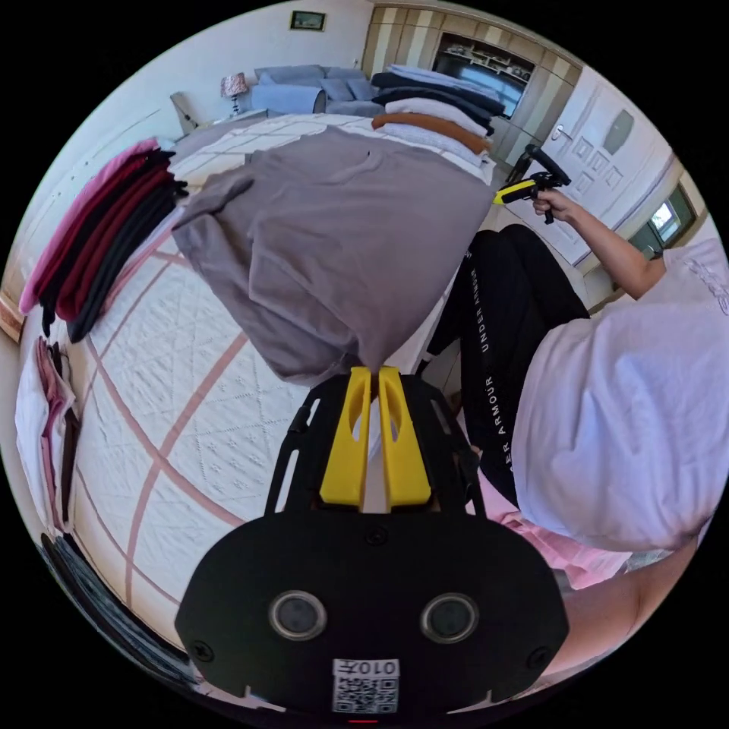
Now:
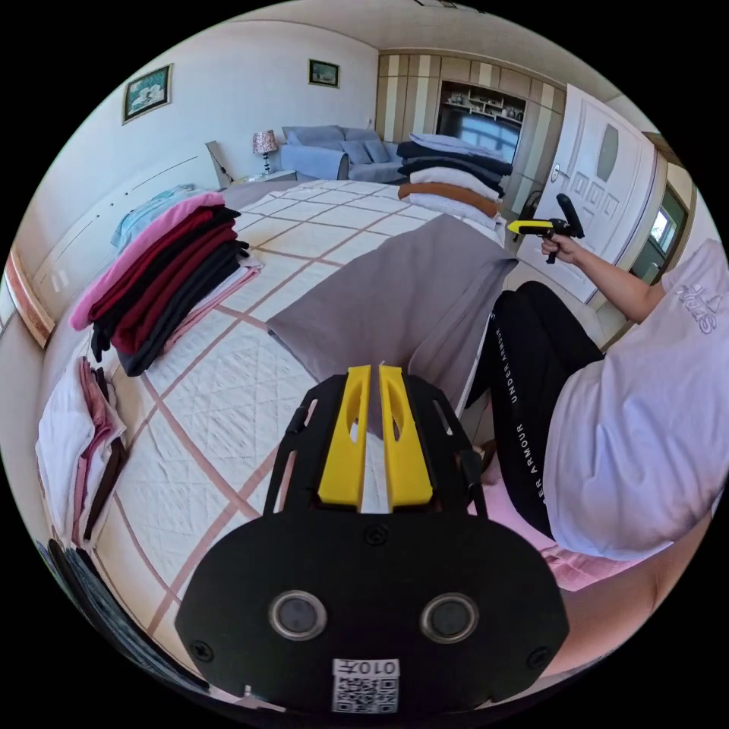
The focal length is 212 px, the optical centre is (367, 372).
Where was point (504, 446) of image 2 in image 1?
[471, 401]
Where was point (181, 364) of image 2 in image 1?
[116, 320]
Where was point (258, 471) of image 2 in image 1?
[175, 426]
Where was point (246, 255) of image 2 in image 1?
[185, 194]
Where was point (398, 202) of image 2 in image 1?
[371, 132]
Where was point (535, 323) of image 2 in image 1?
[516, 266]
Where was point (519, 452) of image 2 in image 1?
[487, 409]
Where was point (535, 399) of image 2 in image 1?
[509, 349]
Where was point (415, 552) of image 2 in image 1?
on the gripper
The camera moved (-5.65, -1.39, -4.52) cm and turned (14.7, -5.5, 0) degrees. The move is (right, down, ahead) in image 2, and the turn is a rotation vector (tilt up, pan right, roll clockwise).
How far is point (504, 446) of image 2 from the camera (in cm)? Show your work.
In image 1: (471, 401)
Lens distortion: too large to triangulate
Estimated depth ~ 37.4 cm
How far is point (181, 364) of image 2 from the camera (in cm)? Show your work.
In image 1: (116, 320)
Lens distortion: too large to triangulate
Estimated depth ~ 26.6 cm
